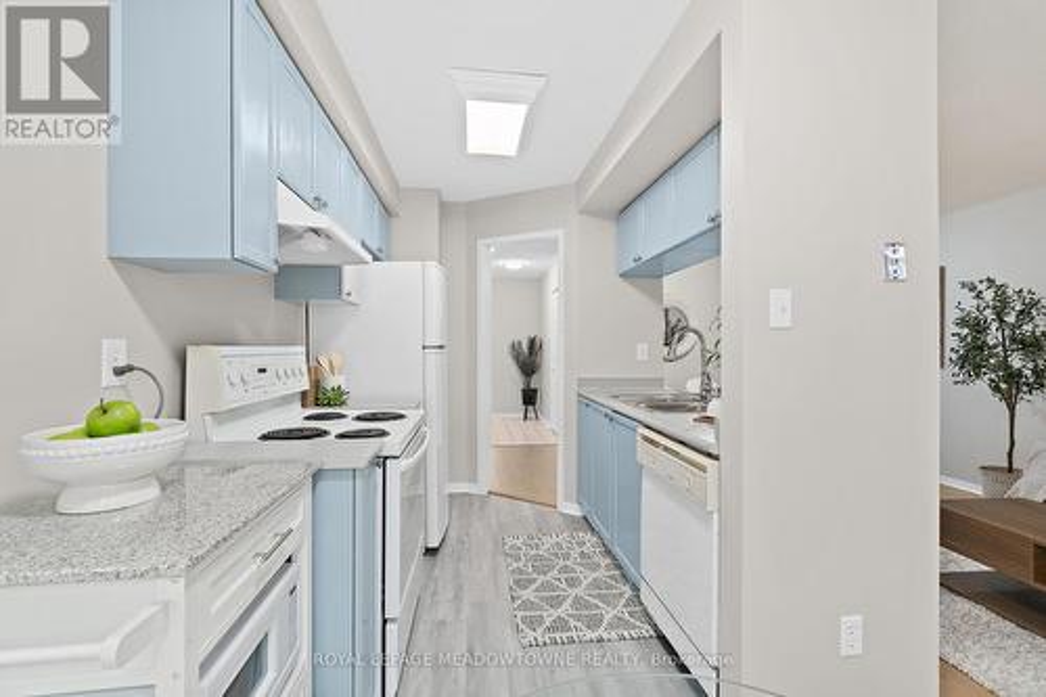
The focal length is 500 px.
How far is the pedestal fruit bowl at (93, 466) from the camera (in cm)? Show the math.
Endpoints: (20, 451), (188, 439)
True size ~ 32.8 cm
Size in the image = sqrt((188 - 20)**2 + (451 - 439)**2) = 168 px
Depth = focal length * true size / size in the image = 500 * 32.8 / 168 = 97.6 cm
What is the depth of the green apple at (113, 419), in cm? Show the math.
Endpoints: (83, 422), (141, 414)
True size ~ 12.0 cm
Size in the image = sqrt((141 - 83)**2 + (422 - 414)**2) = 59 px
Depth = focal length * true size / size in the image = 500 * 12.0 / 59 = 101.7 cm
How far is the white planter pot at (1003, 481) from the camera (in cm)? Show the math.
Endpoints: (979, 471), (1021, 471)
True size ~ 32.4 cm
Size in the image = 1021 - 979 = 42 px
Depth = focal length * true size / size in the image = 500 * 32.4 / 42 = 385.7 cm
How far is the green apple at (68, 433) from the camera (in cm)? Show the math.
Endpoints: (49, 438), (87, 430)
True size ~ 8.0 cm
Size in the image = sqrt((87 - 49)**2 + (438 - 430)**2) = 39 px
Depth = focal length * true size / size in the image = 500 * 8.0 / 39 = 102.6 cm
